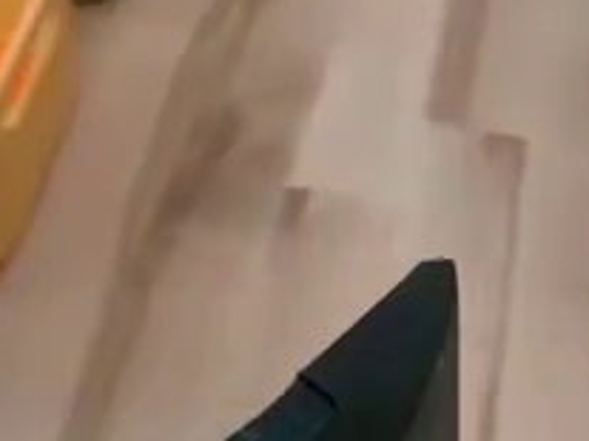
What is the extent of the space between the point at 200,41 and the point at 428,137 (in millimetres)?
107

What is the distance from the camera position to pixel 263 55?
39.1 centimetres

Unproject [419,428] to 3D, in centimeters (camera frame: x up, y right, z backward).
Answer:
(-1.5, 1.0, -7.0)

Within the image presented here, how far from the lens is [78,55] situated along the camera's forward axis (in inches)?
15.45

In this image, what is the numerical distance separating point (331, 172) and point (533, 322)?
9.6 centimetres

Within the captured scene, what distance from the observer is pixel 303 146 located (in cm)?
36.3

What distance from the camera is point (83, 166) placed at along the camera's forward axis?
360 mm

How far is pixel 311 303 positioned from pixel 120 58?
13.9 cm

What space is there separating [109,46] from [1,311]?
12.3 cm

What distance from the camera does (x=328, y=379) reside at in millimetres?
77

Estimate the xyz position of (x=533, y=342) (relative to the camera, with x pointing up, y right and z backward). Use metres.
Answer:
(-0.042, 0.082, -0.313)

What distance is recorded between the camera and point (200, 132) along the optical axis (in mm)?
369

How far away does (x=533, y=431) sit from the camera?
0.30 meters

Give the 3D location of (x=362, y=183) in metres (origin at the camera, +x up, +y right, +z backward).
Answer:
(0.014, 0.027, -0.353)

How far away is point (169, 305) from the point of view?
327 millimetres

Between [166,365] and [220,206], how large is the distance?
0.209 feet

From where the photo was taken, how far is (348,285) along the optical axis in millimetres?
328
